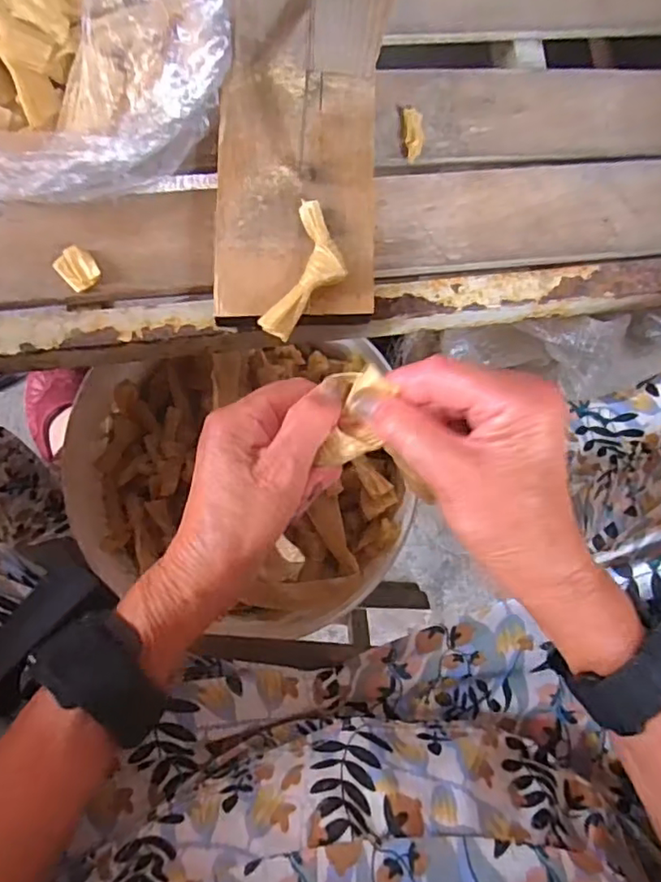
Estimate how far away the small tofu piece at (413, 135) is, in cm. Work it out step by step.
Edges: (411, 107), (412, 163)
Real size ≈ 3.3 cm
Apparent size = √((412 - 411)² + (163 - 107)²) = 56 px
Focal length ≈ 580 px
Depth = focal length × real size / apparent size = 580 × 3.3 / 56 = 34.2 cm
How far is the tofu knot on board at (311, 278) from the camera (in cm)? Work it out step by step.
Edges: (318, 202), (270, 335)
Real size ≈ 7.4 cm
Apparent size = √((318 - 270)² + (335 - 202)²) = 141 px
Depth = focal length × real size / apparent size = 580 × 7.4 / 141 = 30.4 cm
